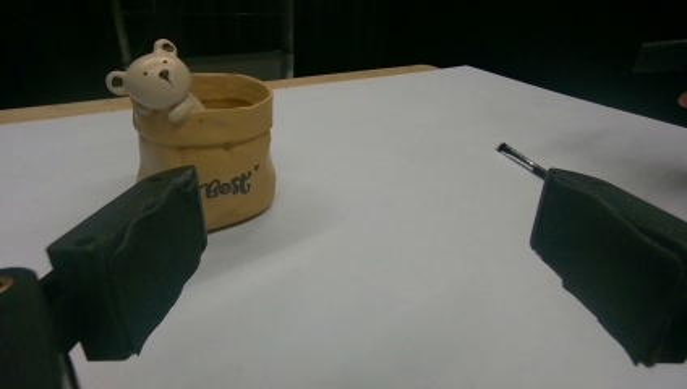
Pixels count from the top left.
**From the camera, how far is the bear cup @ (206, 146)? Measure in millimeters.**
Its depth is about 183 mm.

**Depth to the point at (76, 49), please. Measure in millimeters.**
Roughly 1594 mm from the viewpoint.

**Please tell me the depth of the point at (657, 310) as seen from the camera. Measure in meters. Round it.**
Roughly 0.06 m.

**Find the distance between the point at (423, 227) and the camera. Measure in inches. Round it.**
I'd estimate 9 in.

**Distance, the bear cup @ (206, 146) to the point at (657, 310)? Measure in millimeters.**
Around 181 mm.

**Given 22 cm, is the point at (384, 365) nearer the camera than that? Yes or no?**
Yes.

